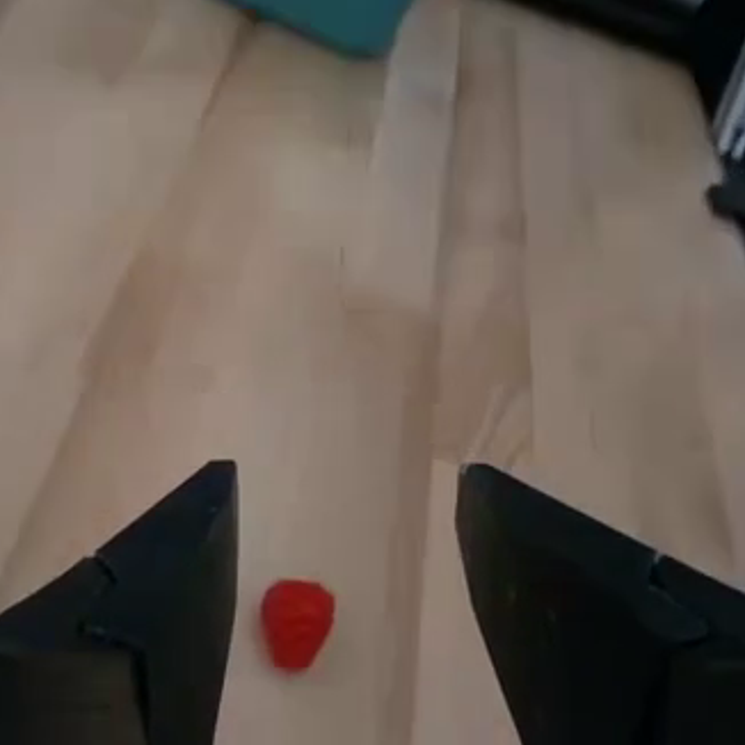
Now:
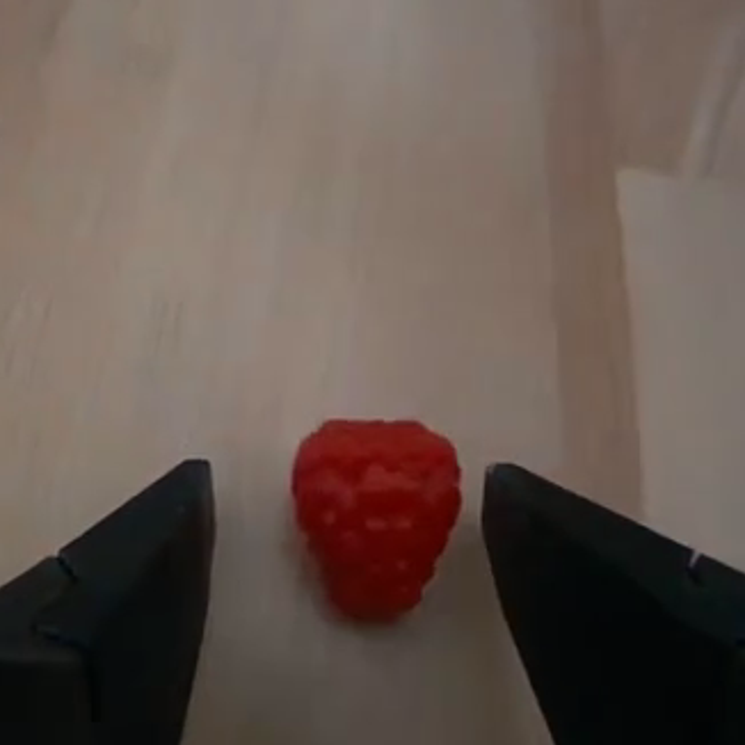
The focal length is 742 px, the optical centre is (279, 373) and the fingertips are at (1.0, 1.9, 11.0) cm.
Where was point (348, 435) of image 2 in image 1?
[289, 588]
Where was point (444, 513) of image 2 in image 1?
[328, 623]
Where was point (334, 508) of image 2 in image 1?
[280, 620]
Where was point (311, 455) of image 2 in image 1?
[271, 595]
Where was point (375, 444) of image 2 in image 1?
[300, 593]
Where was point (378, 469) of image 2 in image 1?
[301, 604]
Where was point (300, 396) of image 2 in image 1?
[268, 560]
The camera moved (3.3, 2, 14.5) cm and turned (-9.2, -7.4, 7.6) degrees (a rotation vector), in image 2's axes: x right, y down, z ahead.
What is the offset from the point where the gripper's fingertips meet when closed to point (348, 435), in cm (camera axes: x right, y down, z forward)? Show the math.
In image 1: (289, 588)
Lens distortion: small
Without the rotation = (289, 588) rotated by (9.2, 7.4, -7.6) degrees = (404, 456)
Disparity in x = 404 - 348 = 56 px
Pixels from centre = 404 - 279 = 125 px
Depth = (focal length × move right - pixels from centre × move ahead) / disparity = (742 × 3.3 - 125 × 14.5) / 56 = (2448.6 - 1812.5) / 56 = 636.1 / 56 = 11.4 cm
Right of the camera = (x - centre x) × depth / focal length = (348 - 279) × 11.4 / 742 = 1.1 cm
Down from the camera = (y - centre y) × depth / focal length = (435 - 373) × 11.4 / 742 = 1.0 cm
Offset = (right, down, depth) - fingertips = (1.1, 1.0, 11.4) - (1.0, 1.9, 11.0) = (0.1, -0.9, 0.4) cm
Would the fingertips close on that exact spot? maybe
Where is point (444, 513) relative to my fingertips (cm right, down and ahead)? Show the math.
In image 1: (328, 623)
Lens distortion: small, but there's too little parallax to triangulate reliably
Depth ≈ 10.2 cm
Right of the camera = (x - centre x) × depth / focal length = (444 - 279) × 10.2 / 742 = 2.3 cm
Down from the camera = (y - centre y) × depth / focal length = (513 - 373) × 10.2 / 742 = 1.9 cm
Offset = (right, down, depth) - fingertips = (2.3, 1.9, 10.2) - (1.0, 1.9, 11.0) = (1.3, 0.0, -0.8) cm
Would the fingertips close on that exact spot? yes
